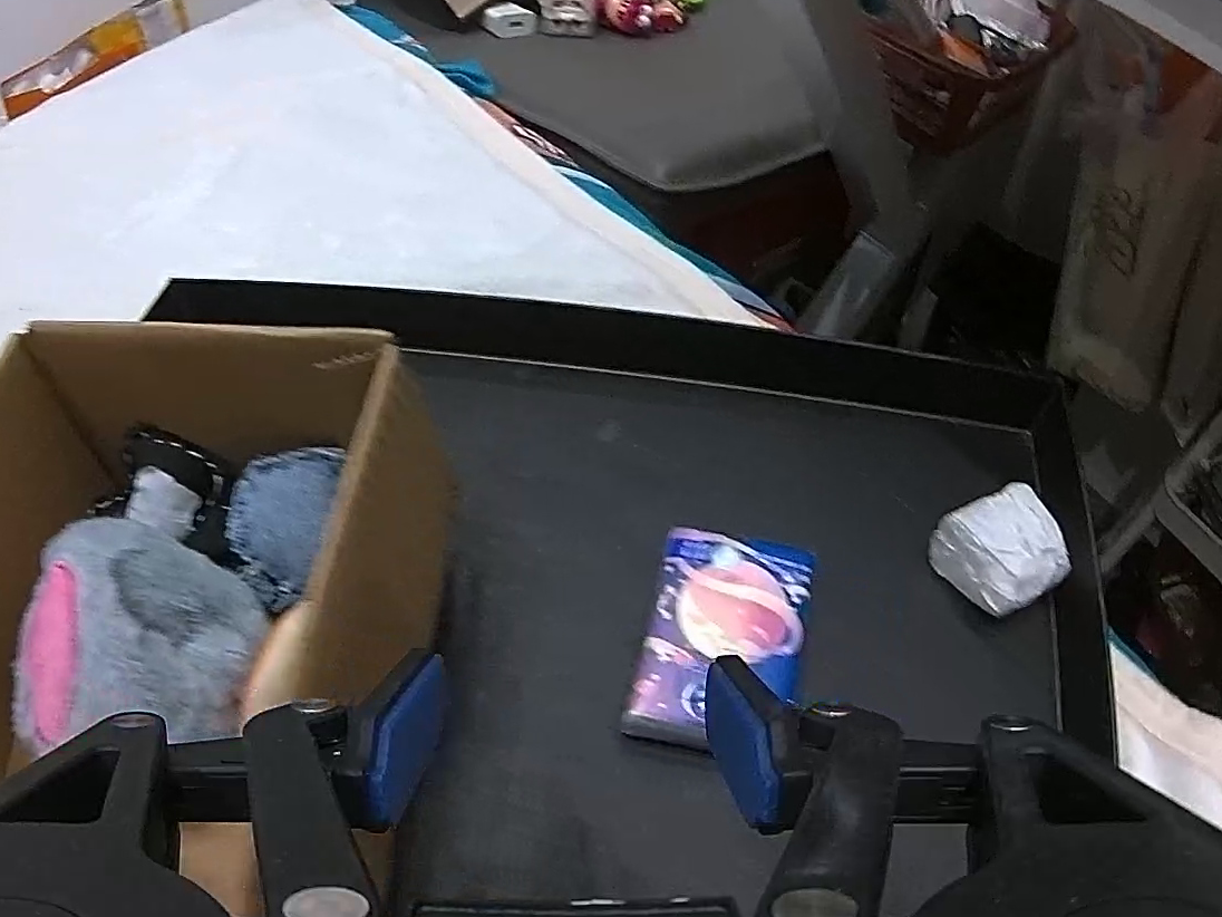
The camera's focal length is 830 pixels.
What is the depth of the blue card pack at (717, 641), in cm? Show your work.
Actual size ≈ 5.1 cm
Endpoints: (647, 628), (798, 658)
Apparent size = sqrt((798 - 647)^2 + (658 - 628)^2) = 154 px
Depth = focal length * actual size / apparent size = 830 * 5.1 / 154 = 27.5 cm
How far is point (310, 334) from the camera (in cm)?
23.8
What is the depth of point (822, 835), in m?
0.067
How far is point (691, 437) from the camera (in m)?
0.336
